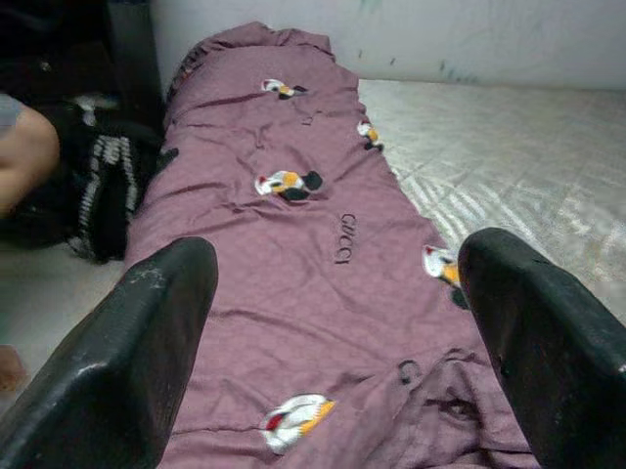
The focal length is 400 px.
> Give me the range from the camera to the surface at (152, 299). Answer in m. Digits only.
0.068
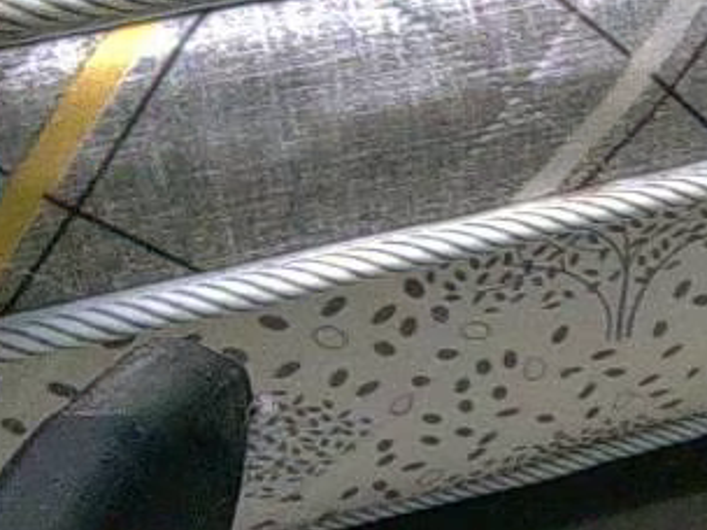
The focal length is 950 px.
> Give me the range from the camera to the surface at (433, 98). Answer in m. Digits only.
0.228
